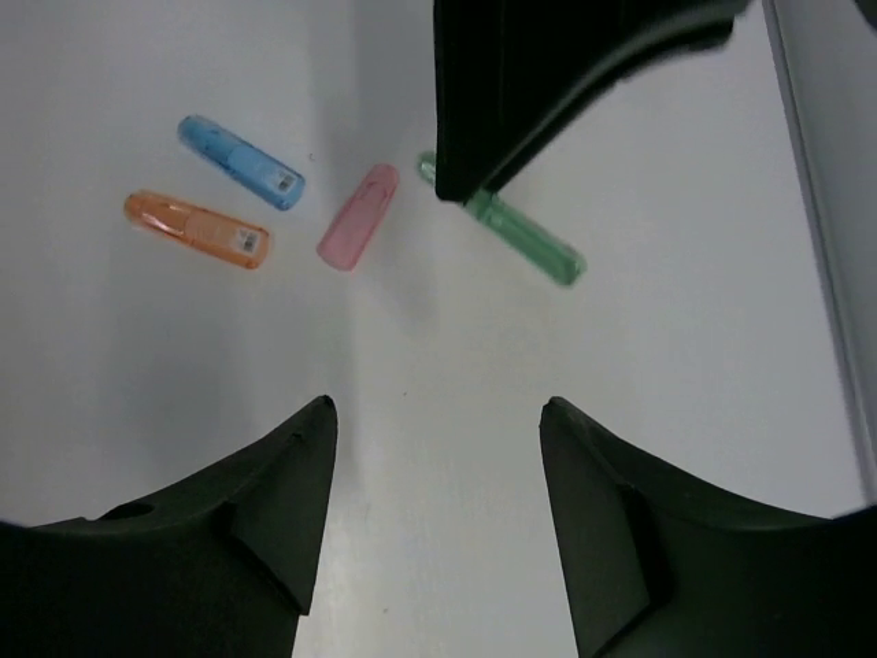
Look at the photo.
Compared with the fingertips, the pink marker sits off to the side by 65 millimeters to the left.
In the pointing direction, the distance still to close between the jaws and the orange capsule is 184 millimeters.
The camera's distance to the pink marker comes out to 360 millimeters.
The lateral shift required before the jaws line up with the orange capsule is 143 millimeters to the left.
